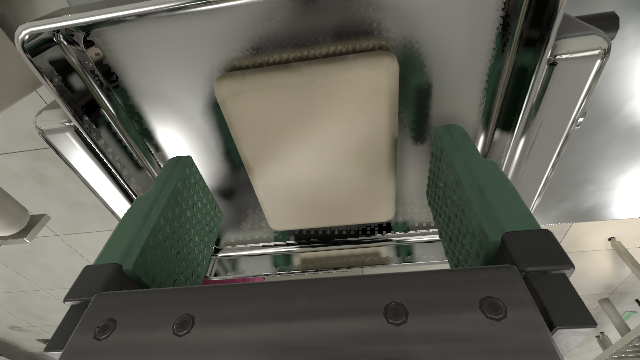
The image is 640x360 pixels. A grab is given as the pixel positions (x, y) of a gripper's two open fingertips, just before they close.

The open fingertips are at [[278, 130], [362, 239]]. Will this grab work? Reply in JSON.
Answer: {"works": false, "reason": "finger_hits_object"}

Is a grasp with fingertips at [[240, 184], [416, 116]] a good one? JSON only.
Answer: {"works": true}

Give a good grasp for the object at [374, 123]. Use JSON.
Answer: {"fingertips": [[226, 163], [419, 141]]}

